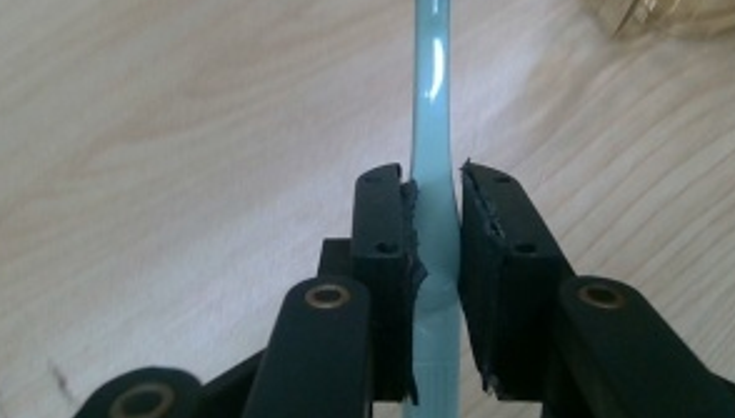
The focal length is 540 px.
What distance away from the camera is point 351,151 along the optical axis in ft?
0.674

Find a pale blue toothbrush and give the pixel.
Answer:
[431,93]

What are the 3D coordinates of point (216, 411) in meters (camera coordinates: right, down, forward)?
(-0.018, 0.024, 0.065)

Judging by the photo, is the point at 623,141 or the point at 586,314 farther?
the point at 623,141

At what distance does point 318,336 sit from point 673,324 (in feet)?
0.552

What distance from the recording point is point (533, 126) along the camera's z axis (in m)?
0.205

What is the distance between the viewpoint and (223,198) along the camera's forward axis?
0.203 meters

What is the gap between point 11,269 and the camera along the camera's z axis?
0.656ft

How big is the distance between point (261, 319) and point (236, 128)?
7.2cm

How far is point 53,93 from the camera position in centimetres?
21.4

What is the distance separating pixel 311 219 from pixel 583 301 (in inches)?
5.41

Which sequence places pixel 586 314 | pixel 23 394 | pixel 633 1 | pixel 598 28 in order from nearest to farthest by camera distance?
pixel 586 314 → pixel 633 1 → pixel 23 394 → pixel 598 28

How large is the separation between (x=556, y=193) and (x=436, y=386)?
117 millimetres

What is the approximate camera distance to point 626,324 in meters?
0.068

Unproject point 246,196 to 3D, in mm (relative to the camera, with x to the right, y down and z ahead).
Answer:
(-45, -5, 203)

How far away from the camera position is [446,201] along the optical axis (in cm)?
10.1

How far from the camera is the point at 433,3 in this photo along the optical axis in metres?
0.097

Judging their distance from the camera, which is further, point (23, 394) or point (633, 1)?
point (23, 394)
